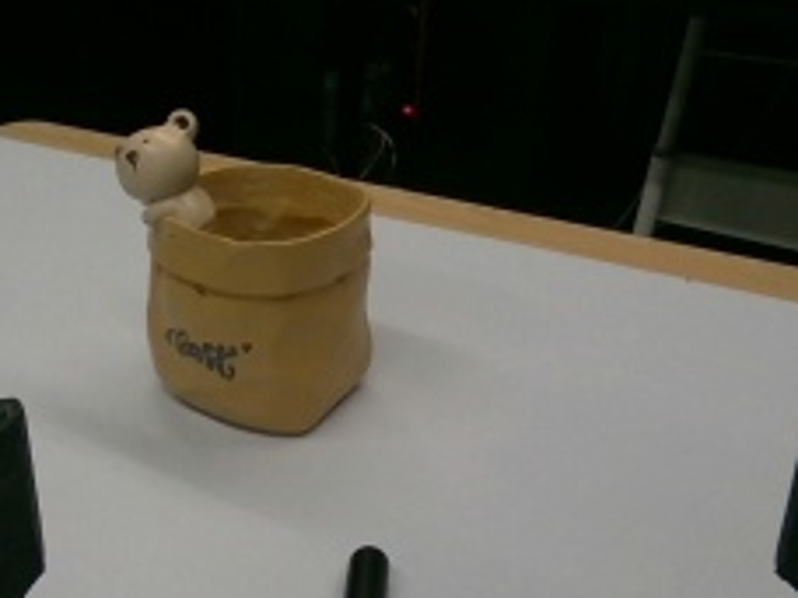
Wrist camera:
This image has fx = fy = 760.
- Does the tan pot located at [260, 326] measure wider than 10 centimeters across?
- no
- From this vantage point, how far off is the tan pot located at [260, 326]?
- 0.250 meters
